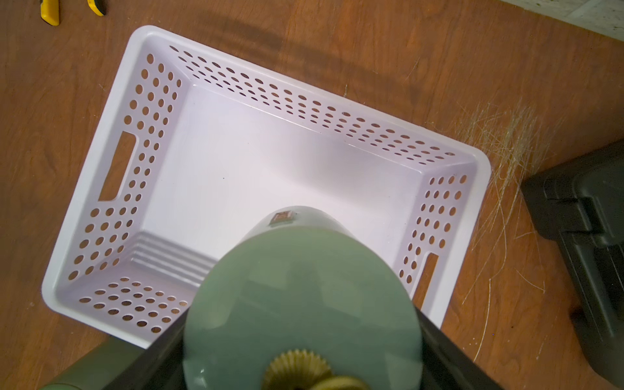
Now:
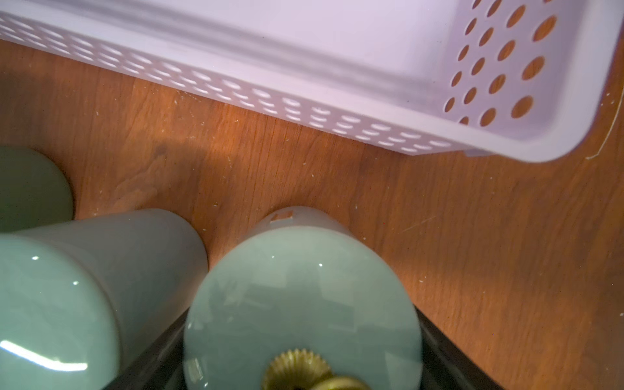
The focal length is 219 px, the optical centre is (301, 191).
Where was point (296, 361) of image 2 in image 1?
moved
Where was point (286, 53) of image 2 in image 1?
hidden
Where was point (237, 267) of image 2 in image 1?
moved
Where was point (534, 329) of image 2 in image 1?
out of view
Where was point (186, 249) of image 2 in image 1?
out of view
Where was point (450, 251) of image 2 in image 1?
out of view
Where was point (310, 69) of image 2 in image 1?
hidden
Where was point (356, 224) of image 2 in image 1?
out of view
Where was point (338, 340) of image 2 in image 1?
moved
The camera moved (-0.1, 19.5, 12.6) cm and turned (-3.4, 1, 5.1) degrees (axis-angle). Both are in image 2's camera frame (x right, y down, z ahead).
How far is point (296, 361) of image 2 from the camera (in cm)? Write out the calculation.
Same point in image 1: it moved, so can't triangulate
Depth by eye ~ 6.0 cm
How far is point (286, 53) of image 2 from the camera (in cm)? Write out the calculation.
Same point in image 1: hidden, so can't triangulate
Depth by eye ~ 14.8 cm
